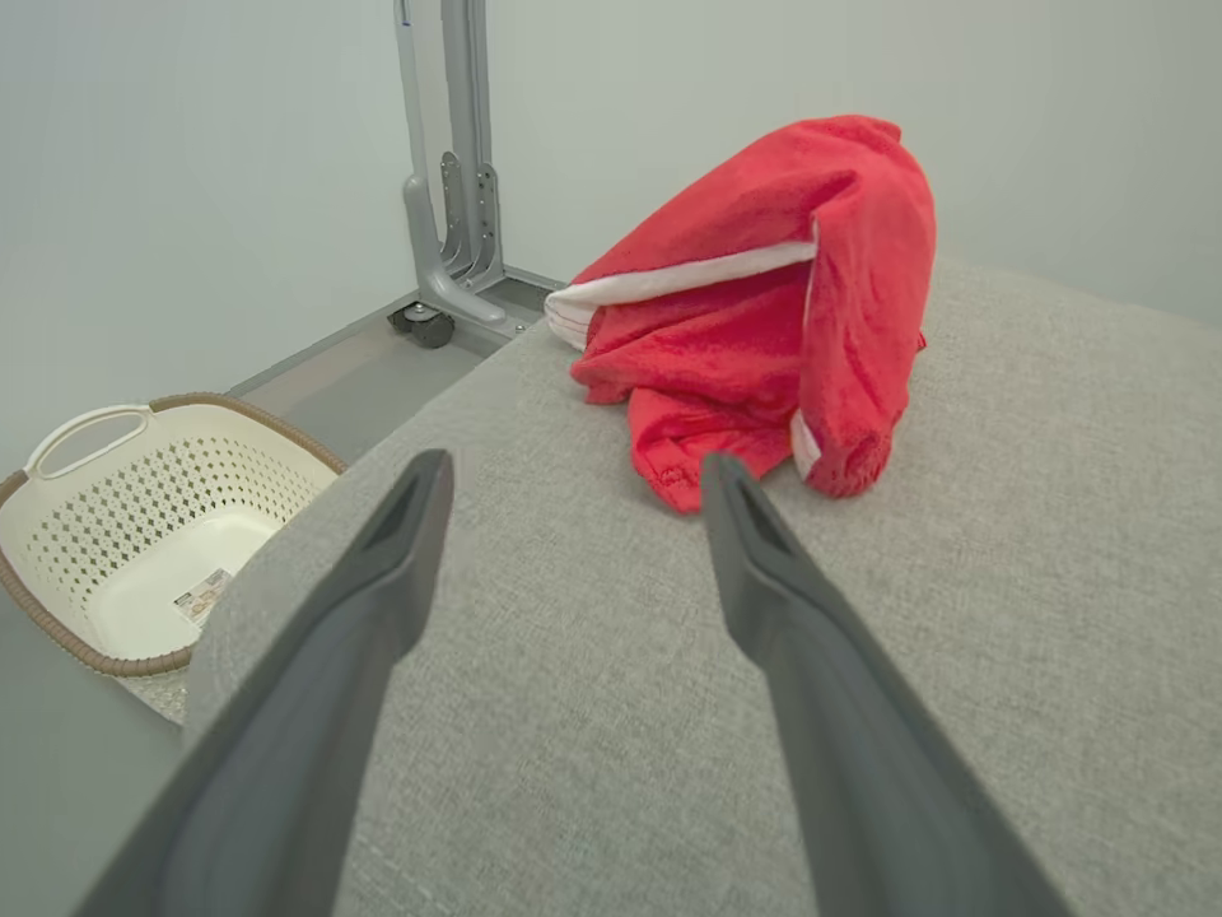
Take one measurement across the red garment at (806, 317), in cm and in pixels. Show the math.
Physical size ≈ 12.1 cm
Edge pixels: (632, 437), (933, 230)
Size in pixels = sqrt((933 - 632)^2 + (437 - 230)^2) = 365 px
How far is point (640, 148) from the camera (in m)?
0.82
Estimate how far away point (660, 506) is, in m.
0.24
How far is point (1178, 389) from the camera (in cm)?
28.4
